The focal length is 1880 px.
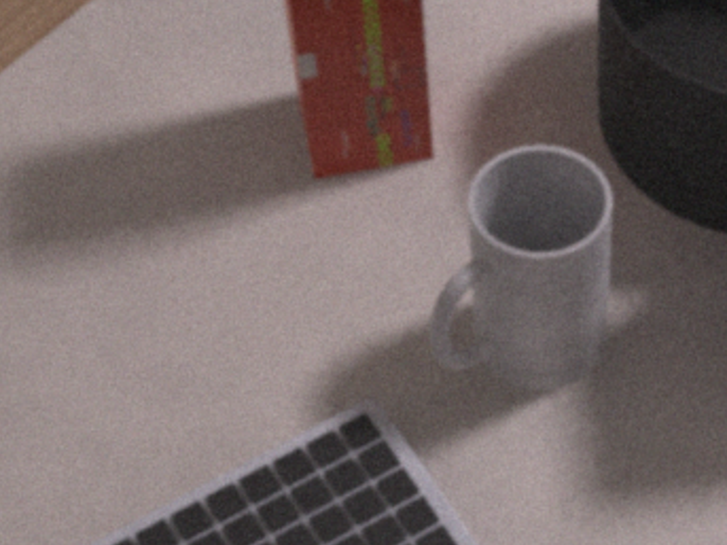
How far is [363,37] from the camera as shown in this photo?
0.99 metres

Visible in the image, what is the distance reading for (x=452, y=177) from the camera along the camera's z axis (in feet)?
3.52

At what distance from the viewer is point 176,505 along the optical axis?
37.07 inches

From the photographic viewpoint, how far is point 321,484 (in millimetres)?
939

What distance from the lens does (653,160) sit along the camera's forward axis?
1023mm

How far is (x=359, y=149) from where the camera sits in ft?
3.49
